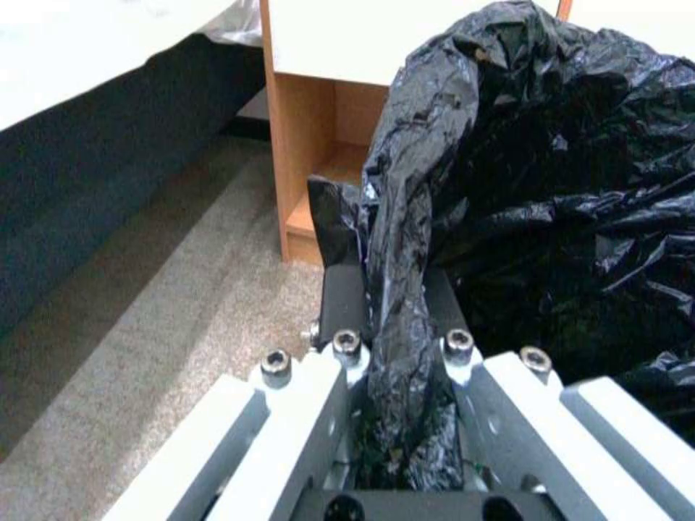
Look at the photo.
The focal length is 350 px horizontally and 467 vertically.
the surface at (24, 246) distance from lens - 33.1 cm
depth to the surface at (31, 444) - 46.2 cm
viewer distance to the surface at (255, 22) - 54.0 cm
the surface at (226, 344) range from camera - 57.0 cm
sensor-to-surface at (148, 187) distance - 47.3 cm
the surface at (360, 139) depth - 85.2 cm
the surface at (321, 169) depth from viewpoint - 77.3 cm
